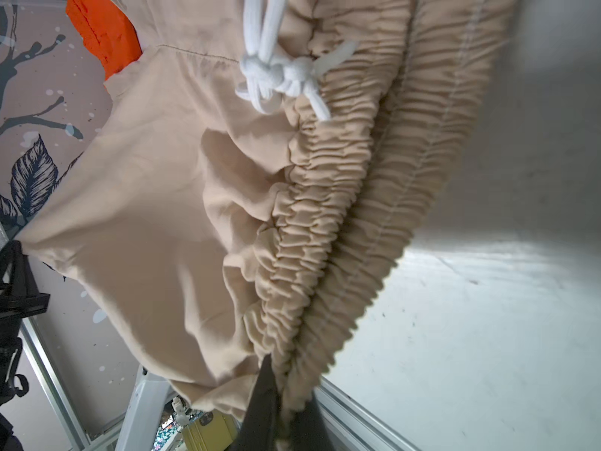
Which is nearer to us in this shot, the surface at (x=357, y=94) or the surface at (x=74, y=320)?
surface at (x=357, y=94)
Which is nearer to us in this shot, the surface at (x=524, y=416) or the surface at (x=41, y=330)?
surface at (x=524, y=416)
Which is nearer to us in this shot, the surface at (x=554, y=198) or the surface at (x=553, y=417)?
surface at (x=554, y=198)
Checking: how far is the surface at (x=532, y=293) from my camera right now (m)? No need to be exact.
0.10
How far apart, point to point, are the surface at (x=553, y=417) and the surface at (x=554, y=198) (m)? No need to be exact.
0.09
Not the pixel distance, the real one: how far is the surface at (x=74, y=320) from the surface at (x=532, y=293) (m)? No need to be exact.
0.87
